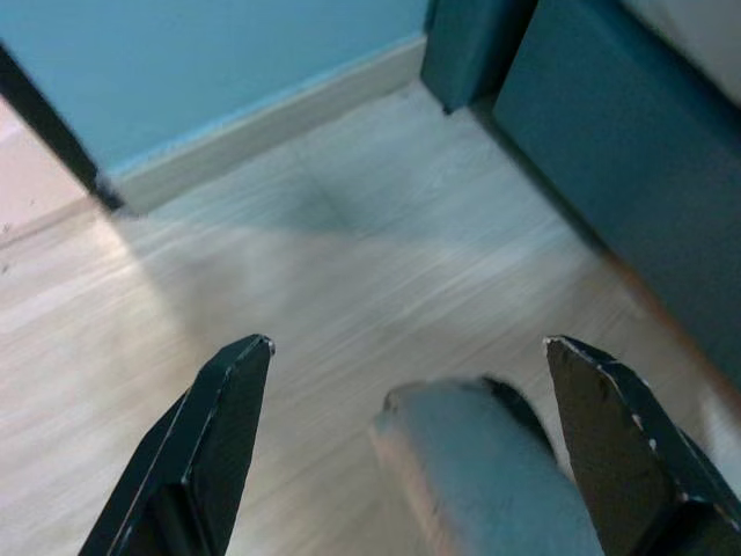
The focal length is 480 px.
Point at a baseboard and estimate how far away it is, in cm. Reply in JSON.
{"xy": [266, 123], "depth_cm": 58.6}
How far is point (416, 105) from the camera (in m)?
0.679
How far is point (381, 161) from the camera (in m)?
0.628
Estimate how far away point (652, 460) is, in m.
0.070
